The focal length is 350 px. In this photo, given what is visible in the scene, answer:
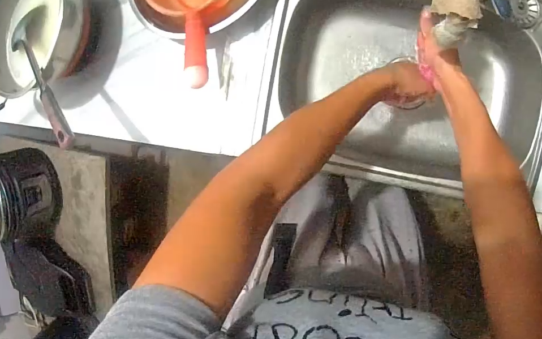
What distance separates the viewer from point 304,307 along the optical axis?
0.250m

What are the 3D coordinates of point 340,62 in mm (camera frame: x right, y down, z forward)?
(138, -222, 685)

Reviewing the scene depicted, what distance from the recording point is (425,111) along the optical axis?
0.671 metres

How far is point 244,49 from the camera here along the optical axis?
0.575 meters

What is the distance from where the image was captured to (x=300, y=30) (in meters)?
0.595

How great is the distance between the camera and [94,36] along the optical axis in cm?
63.1

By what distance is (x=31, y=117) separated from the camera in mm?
686

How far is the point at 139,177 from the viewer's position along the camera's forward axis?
1.405 m

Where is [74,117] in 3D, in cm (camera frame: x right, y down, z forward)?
(-44.3, -11.9, 68.6)

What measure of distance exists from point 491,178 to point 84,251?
3.779 feet

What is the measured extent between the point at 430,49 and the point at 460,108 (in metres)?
0.104

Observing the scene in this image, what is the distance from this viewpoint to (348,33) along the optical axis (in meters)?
0.676

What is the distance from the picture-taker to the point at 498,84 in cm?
59.4

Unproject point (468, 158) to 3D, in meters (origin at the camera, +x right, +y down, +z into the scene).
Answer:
(0.231, -0.015, 0.363)
